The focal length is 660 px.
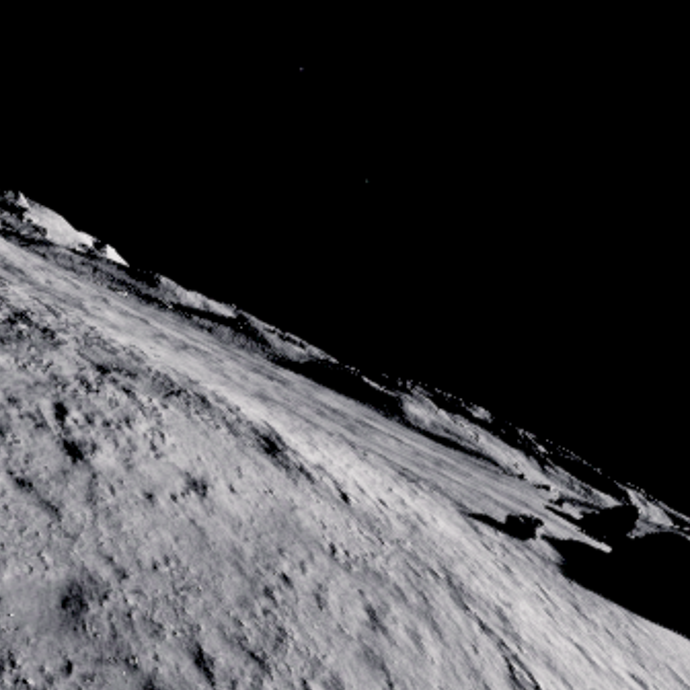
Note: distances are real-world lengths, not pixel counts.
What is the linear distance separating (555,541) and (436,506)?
60.7 feet

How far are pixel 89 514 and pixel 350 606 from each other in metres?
5.74

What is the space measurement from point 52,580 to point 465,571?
54.6 feet

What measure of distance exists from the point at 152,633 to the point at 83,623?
3.34 ft

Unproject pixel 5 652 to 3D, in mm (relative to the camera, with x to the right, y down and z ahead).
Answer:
(-3816, 3447, 7664)

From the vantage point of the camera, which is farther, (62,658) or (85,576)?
(85,576)

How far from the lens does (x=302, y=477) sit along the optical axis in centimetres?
2247

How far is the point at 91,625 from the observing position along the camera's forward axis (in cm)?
882

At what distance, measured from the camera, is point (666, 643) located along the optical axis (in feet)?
114

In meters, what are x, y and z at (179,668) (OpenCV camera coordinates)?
(-2.18, 4.27, 8.98)

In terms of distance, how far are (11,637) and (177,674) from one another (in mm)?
2141

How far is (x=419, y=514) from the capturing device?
28.7 m

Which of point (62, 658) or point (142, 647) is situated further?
point (142, 647)

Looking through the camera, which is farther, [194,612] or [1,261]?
[1,261]

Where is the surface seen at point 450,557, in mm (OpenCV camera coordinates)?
(3809, 7563, 23832)

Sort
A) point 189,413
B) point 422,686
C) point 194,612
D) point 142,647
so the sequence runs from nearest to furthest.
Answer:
1. point 142,647
2. point 194,612
3. point 422,686
4. point 189,413

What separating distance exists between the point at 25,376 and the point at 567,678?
16.5 meters

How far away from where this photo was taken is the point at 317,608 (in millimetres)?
12973

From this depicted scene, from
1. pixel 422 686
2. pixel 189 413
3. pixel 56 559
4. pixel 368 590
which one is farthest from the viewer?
pixel 189 413

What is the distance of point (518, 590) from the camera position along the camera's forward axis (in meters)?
25.2

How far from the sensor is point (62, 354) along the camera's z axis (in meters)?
20.7

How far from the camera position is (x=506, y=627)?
64.4 feet

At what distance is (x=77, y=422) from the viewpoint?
15157 mm
